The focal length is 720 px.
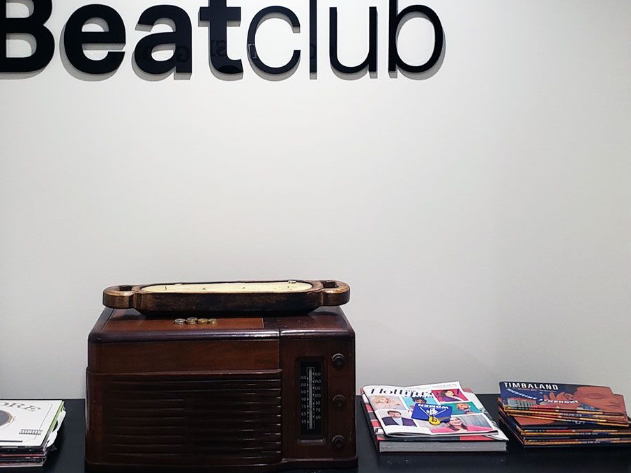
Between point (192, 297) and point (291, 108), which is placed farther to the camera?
point (291, 108)

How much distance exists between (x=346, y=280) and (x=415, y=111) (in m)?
0.47

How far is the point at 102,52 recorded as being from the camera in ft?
5.96

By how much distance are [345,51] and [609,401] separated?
106 cm

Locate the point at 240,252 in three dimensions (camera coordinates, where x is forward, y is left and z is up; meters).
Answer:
(1.86, 0.19, -0.04)

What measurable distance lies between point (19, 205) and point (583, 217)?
4.80ft

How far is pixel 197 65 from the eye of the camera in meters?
1.83

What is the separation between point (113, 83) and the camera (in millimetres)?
1819

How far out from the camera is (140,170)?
1831 mm

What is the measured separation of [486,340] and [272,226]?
2.10 ft

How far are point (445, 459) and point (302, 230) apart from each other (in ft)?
2.22

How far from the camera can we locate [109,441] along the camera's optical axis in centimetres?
137

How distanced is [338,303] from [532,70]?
840 millimetres

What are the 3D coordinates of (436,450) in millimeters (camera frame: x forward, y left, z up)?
(1518, -254, -451)

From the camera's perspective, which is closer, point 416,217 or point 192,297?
point 192,297

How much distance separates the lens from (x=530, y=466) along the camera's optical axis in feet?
4.80

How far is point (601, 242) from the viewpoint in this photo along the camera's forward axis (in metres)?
1.91

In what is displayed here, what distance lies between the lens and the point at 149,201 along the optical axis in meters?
1.84

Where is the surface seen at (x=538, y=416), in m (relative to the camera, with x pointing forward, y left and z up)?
(1.58, -0.49, -0.39)

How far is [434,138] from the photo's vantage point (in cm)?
187

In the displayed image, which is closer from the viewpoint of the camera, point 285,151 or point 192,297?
point 192,297
